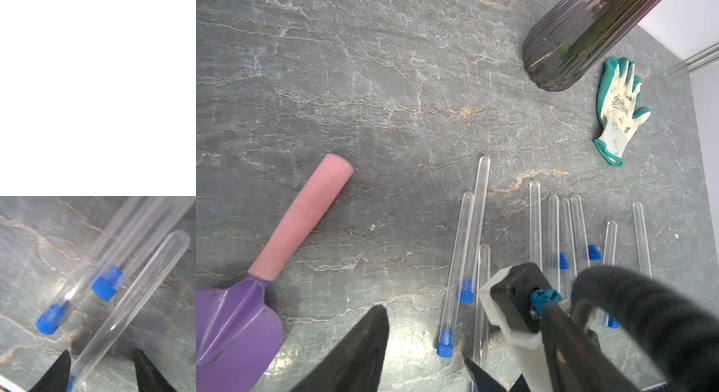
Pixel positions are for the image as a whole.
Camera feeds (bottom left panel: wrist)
**Question:** Check the wrist cam and decide if the hand goes up or down to aim at the loose stopper @ (106, 285).
**Answer:** up

**Question:** Operator check: the stoppered tube @ (62, 307) left or right of TCP?
**Answer:** left

**Question:** From the tips of the fingers, how far forward along the approach axis is the stoppered tube @ (62, 307)?
**Answer:** 1.5 cm

**Question:** What vertical offset, in the gripper frame, lies between the stoppered tube @ (62, 307) and the gripper's approach axis?
**Answer:** up 3.7 cm

